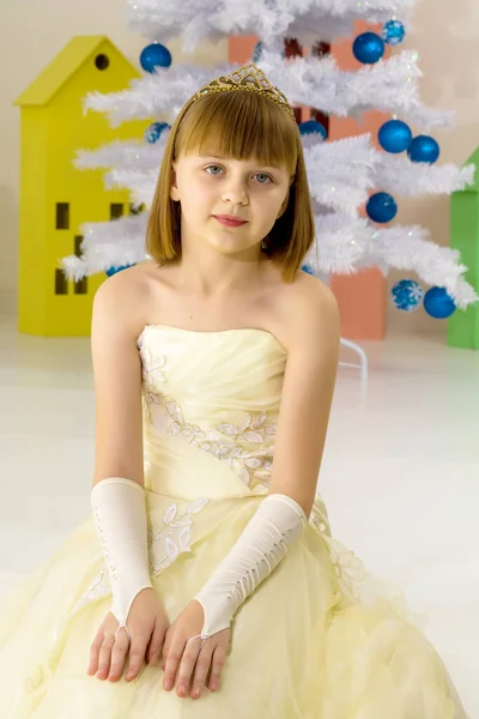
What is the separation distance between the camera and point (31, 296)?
4.36 metres

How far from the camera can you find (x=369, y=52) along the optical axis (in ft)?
11.3

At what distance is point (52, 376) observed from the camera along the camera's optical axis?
343cm

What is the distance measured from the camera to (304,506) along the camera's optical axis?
1178 millimetres

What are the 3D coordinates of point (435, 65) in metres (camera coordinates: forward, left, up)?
(4.59, -0.76, 1.15)

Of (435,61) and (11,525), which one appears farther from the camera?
(435,61)

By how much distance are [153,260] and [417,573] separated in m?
0.78

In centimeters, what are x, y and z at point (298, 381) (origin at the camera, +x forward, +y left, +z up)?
(119, -6, -2)

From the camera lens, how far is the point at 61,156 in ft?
13.9

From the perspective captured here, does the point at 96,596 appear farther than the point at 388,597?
No

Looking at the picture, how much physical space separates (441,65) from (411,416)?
2.09m

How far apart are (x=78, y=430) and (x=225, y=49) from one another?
254 cm

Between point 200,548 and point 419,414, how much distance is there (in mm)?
1916

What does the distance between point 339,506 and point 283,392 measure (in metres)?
0.98

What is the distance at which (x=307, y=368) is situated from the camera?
1.20 meters

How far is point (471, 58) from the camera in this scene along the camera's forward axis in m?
4.54

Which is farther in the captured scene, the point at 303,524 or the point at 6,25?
the point at 6,25

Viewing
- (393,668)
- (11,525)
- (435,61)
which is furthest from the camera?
(435,61)

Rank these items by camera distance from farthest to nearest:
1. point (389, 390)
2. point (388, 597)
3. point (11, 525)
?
point (389, 390) → point (11, 525) → point (388, 597)

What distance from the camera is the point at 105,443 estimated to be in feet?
4.02

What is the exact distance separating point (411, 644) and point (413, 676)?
5cm

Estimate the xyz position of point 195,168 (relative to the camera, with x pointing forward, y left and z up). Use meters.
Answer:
(1.20, 0.04, 0.19)

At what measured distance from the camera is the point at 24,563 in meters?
1.83
